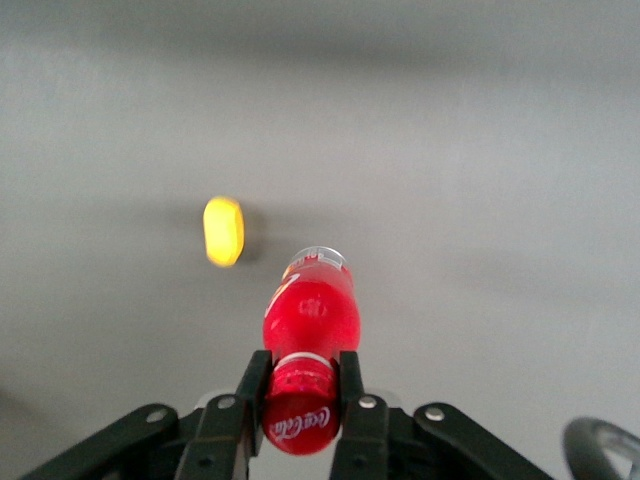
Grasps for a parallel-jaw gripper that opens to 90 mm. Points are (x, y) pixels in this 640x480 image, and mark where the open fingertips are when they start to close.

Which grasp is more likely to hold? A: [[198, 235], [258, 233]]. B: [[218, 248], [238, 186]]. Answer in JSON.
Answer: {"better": "A", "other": "finger_hits_object"}

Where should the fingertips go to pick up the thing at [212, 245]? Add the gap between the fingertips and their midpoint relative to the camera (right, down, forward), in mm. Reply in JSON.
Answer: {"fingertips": [[203, 233], [253, 228]], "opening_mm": 63, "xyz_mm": [-121, -12, 484]}

